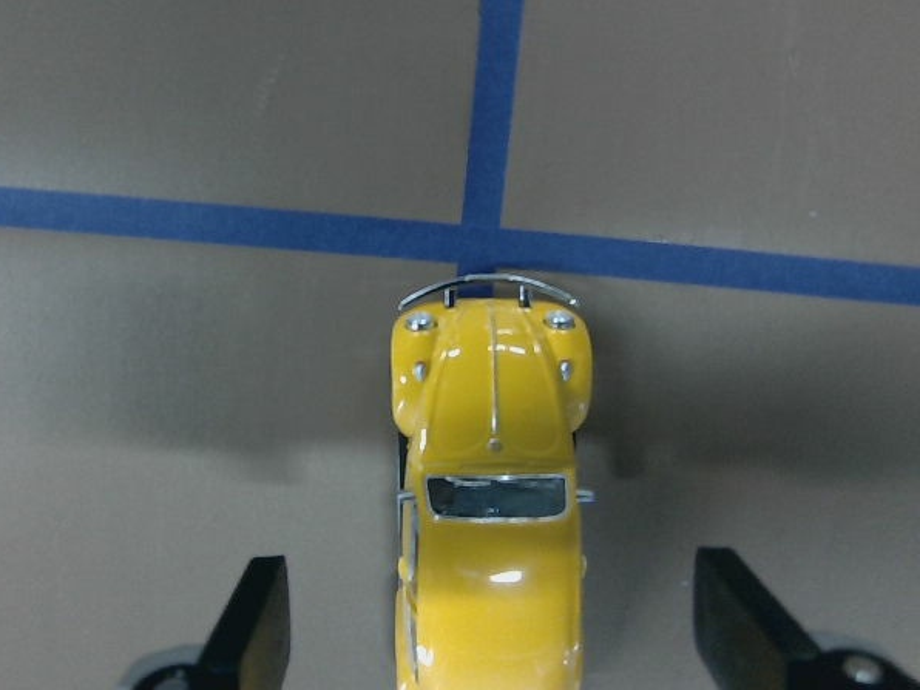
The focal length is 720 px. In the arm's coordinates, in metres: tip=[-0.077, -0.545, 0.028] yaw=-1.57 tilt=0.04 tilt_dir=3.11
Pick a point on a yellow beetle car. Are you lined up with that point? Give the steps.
Yellow beetle car: pixel (490, 372)
Going straight down, the gripper lands at: (485, 578)
Gap right in the picture ~ 0.001 m
Gap up in the picture ~ 0.046 m
Picture right, in the arm's axes = (cos(yaw), sin(yaw)) = (cos(-1.57), sin(-1.57)) = (0.001, -1.000)
Picture up, in the arm's axes = (-sin(yaw), cos(yaw)) = (1.000, 0.001)
Move = gap right * picture right + gap up * picture up = 0.001 * (0.001, -1.000) + 0.046 * (1.000, 0.001) = (0.046, -0.001) m
Target = tip + move = (-0.077, -0.545) + (0.046, -0.001) = (-0.031, -0.546) m
Length of the move = sqrt(0.046**2 + (-0.001)**2) = 0.046 m
Lined up (within 0.02 m)? 0.046 >= 0.02, so no
